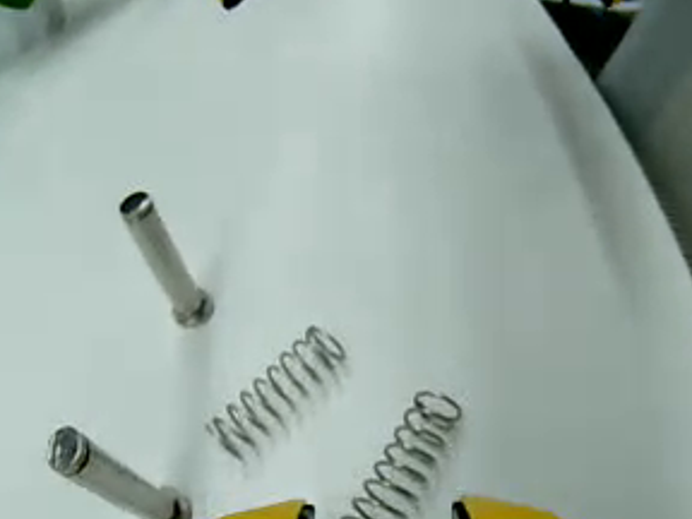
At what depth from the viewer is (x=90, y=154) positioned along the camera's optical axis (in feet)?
0.953

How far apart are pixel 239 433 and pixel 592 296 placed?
0.138 meters

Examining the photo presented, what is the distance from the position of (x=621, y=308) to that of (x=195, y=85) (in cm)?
29.6

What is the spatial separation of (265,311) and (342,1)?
0.321 meters

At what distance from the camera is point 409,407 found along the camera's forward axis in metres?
0.160

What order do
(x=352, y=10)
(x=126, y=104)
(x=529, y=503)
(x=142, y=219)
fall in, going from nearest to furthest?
1. (x=529, y=503)
2. (x=142, y=219)
3. (x=126, y=104)
4. (x=352, y=10)

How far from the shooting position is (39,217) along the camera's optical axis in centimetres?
25.7

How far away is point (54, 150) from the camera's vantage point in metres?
0.305

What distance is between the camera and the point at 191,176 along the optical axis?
257 millimetres

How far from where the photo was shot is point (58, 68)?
412mm

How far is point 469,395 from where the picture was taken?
16.0cm

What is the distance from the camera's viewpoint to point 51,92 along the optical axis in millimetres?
376

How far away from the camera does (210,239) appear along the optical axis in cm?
22.4

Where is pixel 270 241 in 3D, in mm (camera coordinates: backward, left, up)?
(-218, 33, 8)

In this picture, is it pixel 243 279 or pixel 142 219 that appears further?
pixel 243 279

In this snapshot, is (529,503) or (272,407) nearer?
(529,503)

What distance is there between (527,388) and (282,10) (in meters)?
0.375

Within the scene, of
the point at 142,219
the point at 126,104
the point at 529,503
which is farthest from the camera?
the point at 126,104

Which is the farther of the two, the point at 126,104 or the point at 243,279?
the point at 126,104

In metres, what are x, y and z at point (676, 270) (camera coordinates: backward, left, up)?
(-0.180, -0.137, -0.004)

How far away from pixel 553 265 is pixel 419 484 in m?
0.101

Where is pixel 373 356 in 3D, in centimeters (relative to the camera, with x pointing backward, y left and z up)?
(-17.5, -0.9, -3.4)

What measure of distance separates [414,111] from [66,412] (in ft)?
0.744
